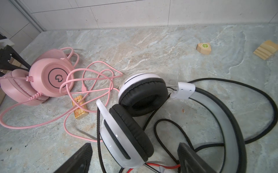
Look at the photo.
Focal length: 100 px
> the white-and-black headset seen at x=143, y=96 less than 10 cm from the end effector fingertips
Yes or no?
Yes.
